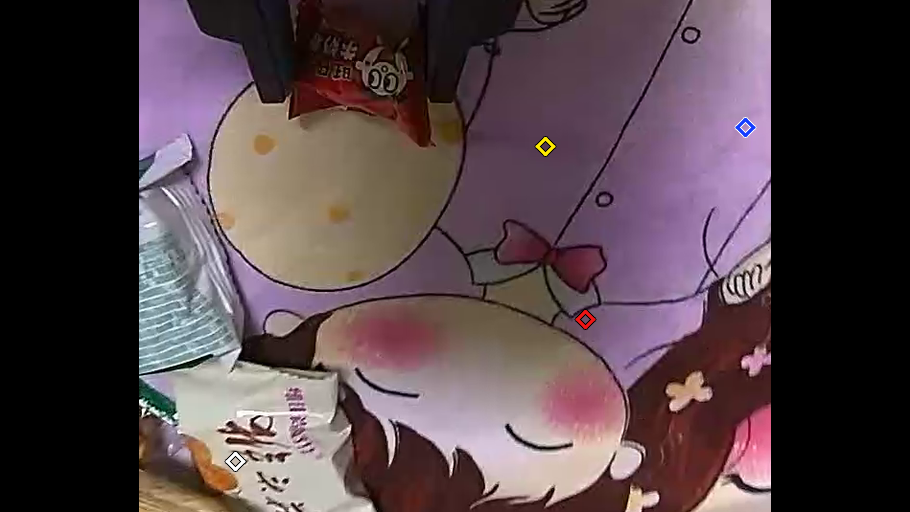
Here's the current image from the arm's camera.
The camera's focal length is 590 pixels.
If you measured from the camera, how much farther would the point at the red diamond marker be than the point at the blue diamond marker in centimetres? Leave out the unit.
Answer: 2.0
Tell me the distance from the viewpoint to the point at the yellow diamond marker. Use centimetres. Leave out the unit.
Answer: 13.1
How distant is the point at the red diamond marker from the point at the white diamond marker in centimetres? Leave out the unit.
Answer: 11.2
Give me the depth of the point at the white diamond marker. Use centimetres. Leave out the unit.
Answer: 16.5
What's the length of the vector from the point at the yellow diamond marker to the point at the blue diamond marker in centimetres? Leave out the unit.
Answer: 5.0
